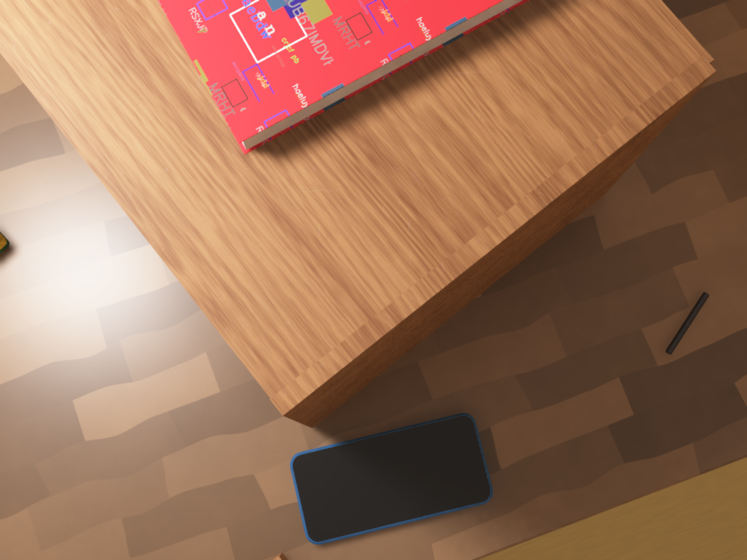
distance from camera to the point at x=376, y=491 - 83.3 centimeters
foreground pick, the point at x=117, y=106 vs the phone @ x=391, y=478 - the point at x=117, y=106
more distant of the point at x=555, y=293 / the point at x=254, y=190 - the point at x=555, y=293
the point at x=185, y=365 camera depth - 85.6 centimeters
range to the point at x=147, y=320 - 86.1 centimeters
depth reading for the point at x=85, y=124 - 59.0 centimeters
